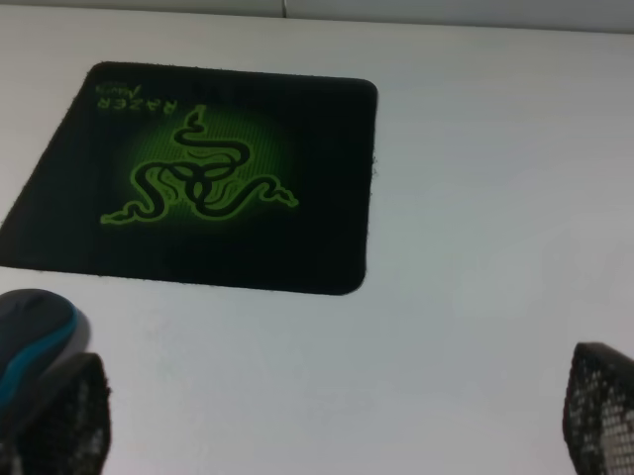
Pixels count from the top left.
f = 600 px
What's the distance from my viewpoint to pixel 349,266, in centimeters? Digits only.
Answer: 44.3
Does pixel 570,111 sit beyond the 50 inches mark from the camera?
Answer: no
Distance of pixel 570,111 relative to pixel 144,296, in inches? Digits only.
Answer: 15.8
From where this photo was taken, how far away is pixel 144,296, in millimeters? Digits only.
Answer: 428
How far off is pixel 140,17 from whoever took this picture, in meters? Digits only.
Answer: 0.641
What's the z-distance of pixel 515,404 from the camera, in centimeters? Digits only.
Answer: 37.9
